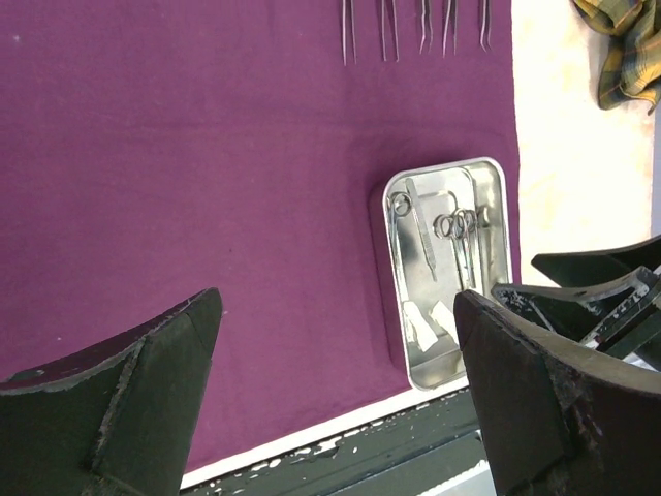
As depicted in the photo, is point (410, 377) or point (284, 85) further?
point (410, 377)

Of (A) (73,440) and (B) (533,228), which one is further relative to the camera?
(B) (533,228)

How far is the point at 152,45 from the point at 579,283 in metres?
0.425

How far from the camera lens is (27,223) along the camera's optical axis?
0.312 meters

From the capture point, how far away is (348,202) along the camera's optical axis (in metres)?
0.424

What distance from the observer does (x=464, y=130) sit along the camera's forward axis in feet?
1.553

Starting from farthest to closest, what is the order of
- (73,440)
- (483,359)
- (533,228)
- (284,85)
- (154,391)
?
(533,228), (284,85), (483,359), (154,391), (73,440)

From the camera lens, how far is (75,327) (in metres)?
0.333

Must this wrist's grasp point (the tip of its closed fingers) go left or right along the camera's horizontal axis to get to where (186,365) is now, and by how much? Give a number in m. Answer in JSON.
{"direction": "left", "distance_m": 0.045}

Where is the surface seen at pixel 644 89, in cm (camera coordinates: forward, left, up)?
(54.1, -41.9, 21.6)

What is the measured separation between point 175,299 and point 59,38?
0.739 feet

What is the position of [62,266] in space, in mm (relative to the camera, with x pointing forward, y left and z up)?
(324, 222, -14)

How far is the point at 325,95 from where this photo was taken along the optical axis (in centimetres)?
40.0

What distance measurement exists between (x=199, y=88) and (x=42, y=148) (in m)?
0.132

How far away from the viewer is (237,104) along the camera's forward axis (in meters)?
0.367

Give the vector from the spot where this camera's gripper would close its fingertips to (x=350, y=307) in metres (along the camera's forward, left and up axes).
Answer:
(0.289, -0.015, -0.045)

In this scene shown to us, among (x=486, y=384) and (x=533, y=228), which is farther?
(x=533, y=228)

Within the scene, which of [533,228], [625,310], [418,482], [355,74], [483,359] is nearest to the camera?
[483,359]

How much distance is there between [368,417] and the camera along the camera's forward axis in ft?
1.528

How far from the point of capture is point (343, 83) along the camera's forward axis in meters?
0.407

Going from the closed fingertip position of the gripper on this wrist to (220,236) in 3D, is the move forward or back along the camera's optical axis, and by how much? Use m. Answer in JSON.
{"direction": "forward", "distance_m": 0.224}

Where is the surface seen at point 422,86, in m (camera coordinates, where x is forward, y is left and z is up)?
(0.445, -0.096, 0.180)

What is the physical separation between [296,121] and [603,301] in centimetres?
29.6

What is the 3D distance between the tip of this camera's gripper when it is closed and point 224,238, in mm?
251

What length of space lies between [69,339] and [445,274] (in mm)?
387

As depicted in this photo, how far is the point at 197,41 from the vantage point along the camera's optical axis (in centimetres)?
34.8

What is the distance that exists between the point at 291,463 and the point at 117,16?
0.451 metres
